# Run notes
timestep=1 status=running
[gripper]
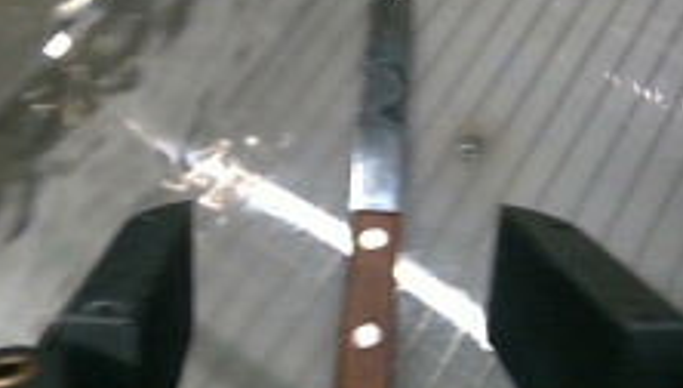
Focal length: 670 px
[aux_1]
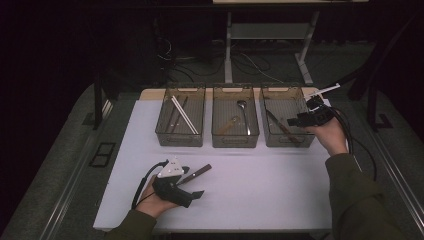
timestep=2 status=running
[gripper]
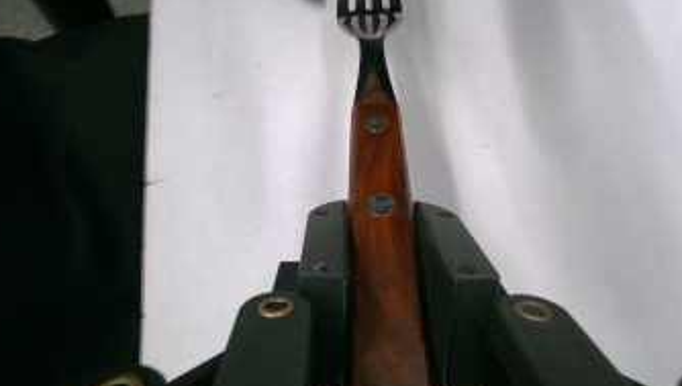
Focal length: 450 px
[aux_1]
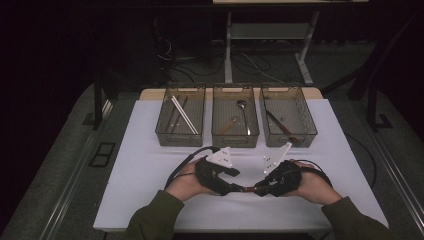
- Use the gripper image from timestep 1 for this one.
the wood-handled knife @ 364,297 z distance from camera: 18.8 centimeters
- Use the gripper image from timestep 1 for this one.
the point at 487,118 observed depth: 21.8 centimeters
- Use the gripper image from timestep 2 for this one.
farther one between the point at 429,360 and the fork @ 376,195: the fork @ 376,195
